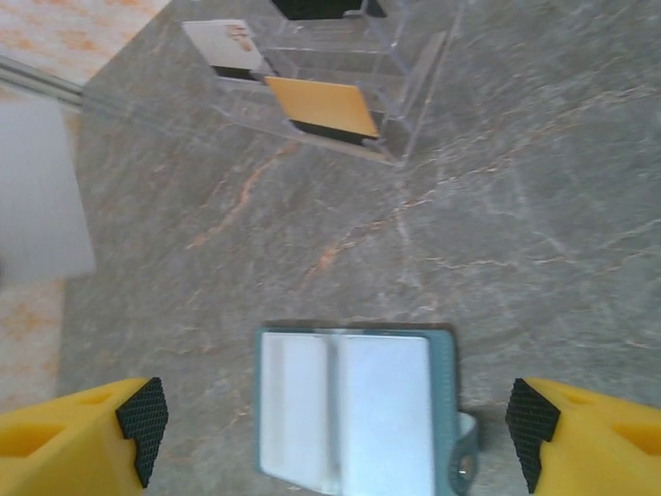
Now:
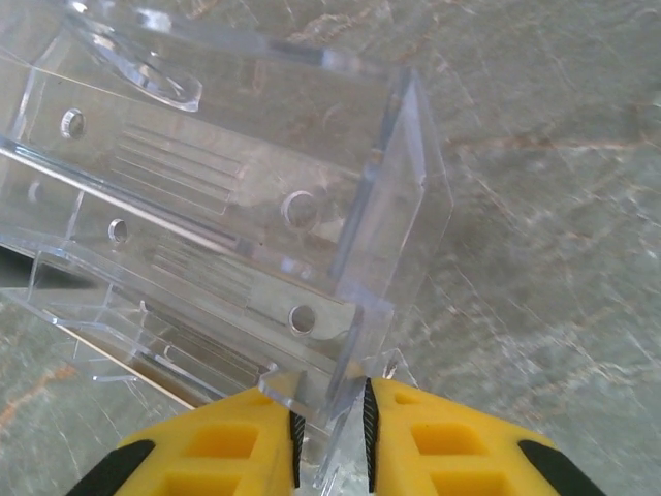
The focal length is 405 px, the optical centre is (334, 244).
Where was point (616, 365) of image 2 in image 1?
[613, 91]
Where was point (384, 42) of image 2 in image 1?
out of view
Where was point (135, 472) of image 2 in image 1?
on the gripper
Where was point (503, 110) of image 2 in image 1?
out of view
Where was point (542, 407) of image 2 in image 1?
[561, 124]
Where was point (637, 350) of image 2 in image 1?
[629, 80]
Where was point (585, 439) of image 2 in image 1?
[584, 139]
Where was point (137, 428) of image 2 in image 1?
[322, 173]
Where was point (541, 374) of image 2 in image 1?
[564, 104]
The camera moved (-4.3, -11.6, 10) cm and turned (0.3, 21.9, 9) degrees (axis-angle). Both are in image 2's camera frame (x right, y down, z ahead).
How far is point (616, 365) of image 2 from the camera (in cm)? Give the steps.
Match in image 1: (613, 91)
Lens distortion: small
With the camera's turn undone = (613, 91) rotated by (-0.3, -21.9, -9) degrees = (404, 91)
Disparity in y = 91 - 365 = -274 px
Pixels from centre = 91 - 244 = -153 px
Depth = (focal length * move down - pixels from centre * move ahead) / disparity = (405 * (-11.6) - (-153) * 10) / (-274) = (-4698 - (-1530)) / (-274) = -3168 / (-274) = 11.6 cm
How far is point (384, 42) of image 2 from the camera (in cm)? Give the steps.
Match in image 1: out of view, so can't triangulate
Depth by eye: about 14.0 cm
